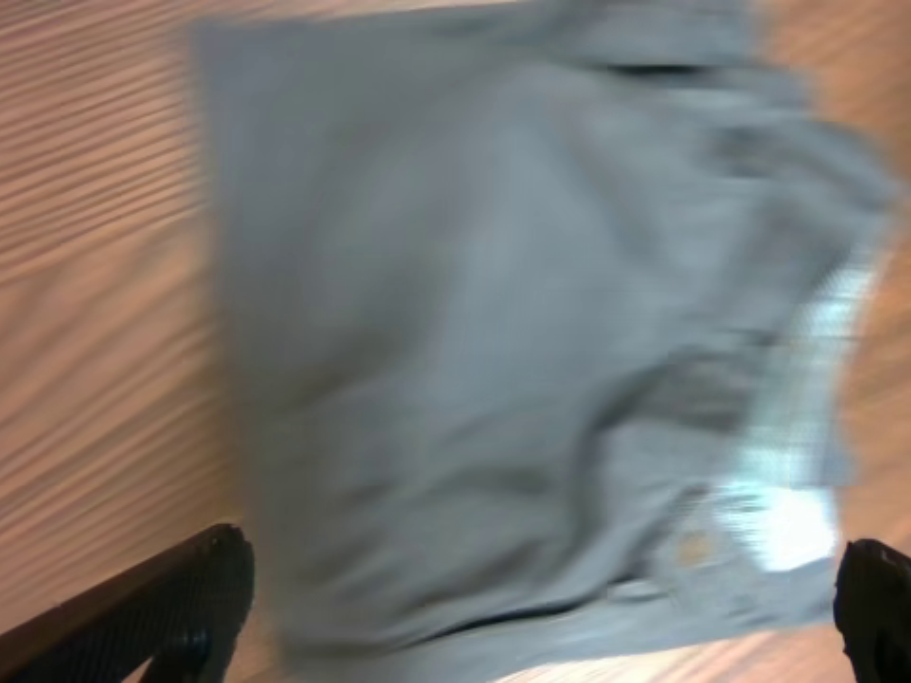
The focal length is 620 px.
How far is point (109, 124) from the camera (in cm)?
23.2
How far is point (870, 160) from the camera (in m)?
0.296
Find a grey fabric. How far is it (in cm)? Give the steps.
Position in the image: (549, 205)
Endpoints: (229, 359), (795, 323)
Apparent span = √((795 − 229)² + (359 − 323)²) = 567 px
True span ≈ 25.9 cm
Distance = focal length × true span ÷ apparent span = 620 × 25.9 ÷ 567 = 28.3 cm
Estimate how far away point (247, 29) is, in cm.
23.5
